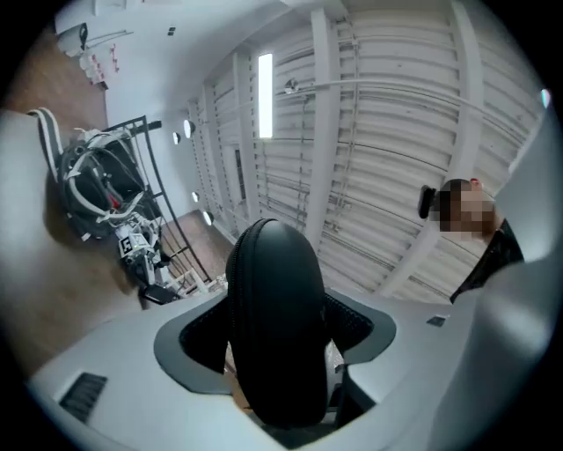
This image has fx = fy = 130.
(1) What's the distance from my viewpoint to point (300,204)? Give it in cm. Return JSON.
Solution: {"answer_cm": 259.1}
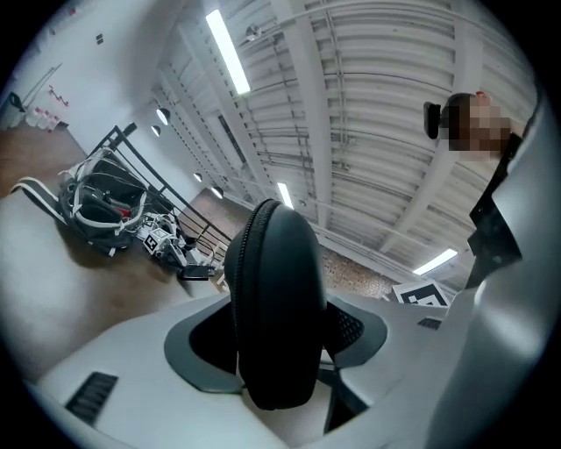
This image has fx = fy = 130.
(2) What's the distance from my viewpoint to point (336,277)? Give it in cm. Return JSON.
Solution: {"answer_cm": 302.5}
